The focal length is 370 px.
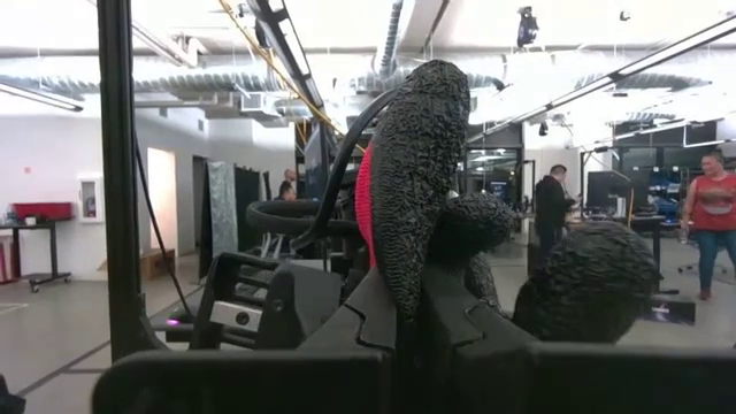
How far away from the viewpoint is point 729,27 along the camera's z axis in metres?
3.145

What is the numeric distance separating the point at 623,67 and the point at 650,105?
1630mm

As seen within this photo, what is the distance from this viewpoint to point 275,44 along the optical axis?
8.929 ft

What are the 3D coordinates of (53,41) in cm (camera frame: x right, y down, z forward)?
(-353.9, -189.9, 419.3)

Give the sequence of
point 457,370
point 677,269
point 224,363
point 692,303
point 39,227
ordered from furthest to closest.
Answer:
point 677,269 > point 39,227 > point 692,303 > point 457,370 > point 224,363

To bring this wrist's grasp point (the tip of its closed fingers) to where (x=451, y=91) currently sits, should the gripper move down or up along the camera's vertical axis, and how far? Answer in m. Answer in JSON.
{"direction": "up", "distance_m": 0.052}

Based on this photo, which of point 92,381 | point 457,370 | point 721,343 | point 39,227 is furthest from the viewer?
point 39,227

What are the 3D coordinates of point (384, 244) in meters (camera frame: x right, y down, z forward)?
(0.005, 0.009, 0.095)

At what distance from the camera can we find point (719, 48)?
14.729ft

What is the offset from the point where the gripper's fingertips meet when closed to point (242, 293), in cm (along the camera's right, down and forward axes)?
(-7.3, 2.5, 8.0)

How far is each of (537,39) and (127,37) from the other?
4.660m

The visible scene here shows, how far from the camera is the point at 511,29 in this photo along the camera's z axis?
13.252 feet

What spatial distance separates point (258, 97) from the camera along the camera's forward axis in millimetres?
5452

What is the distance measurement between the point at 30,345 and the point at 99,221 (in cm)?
242.5

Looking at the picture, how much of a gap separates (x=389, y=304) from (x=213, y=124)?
20.536ft

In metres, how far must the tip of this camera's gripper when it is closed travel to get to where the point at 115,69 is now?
0.629

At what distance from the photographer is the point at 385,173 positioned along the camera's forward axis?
0.328 feet

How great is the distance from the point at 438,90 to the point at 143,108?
256.16 inches

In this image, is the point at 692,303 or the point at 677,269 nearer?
the point at 692,303

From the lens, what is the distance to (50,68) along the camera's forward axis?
4512 mm

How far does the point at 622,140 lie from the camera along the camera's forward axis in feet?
17.239

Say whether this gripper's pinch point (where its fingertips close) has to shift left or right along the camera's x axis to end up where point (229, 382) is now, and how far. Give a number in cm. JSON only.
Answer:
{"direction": "left", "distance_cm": 2.3}

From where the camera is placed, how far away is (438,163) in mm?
101

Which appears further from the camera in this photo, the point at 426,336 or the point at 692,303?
the point at 692,303

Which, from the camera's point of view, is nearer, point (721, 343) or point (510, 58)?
point (721, 343)

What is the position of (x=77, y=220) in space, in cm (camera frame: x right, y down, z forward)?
(-393.9, 15.5, 505.6)

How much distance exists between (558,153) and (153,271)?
603.2cm
